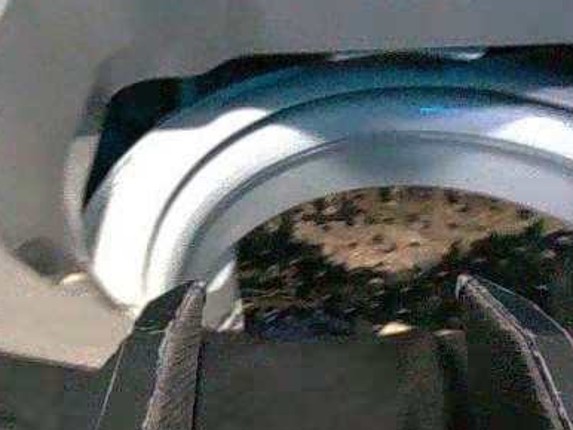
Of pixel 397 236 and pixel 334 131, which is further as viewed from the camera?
pixel 397 236

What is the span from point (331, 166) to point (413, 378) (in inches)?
14.25

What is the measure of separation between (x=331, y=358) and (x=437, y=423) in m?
0.02

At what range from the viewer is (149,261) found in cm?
33.8

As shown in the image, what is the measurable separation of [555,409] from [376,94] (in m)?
0.38

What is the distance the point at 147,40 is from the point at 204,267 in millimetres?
168

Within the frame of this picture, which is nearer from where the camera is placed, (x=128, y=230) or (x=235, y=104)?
(x=128, y=230)

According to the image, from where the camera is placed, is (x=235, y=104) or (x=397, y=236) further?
(x=397, y=236)

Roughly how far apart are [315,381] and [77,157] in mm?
217

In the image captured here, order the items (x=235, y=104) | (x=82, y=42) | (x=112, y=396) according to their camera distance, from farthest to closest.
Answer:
(x=235, y=104) → (x=82, y=42) → (x=112, y=396)

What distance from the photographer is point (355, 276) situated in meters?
0.64

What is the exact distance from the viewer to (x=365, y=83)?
42.9 centimetres

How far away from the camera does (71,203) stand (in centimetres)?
26.0

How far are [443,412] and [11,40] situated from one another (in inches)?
8.42

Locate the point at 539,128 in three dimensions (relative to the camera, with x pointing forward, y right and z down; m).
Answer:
(0.435, 0.179, -0.062)

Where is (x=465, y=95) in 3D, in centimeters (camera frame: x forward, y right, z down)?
(43.6, 12.7, -8.5)

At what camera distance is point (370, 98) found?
43.8 cm

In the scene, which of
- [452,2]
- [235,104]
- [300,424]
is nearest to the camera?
[300,424]

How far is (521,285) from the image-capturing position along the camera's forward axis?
0.58 metres

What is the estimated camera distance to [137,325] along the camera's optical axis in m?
0.09

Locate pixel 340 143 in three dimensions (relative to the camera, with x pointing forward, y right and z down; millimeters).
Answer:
(451, 39, -54)

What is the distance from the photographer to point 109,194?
1.136 feet

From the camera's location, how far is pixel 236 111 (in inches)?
16.18
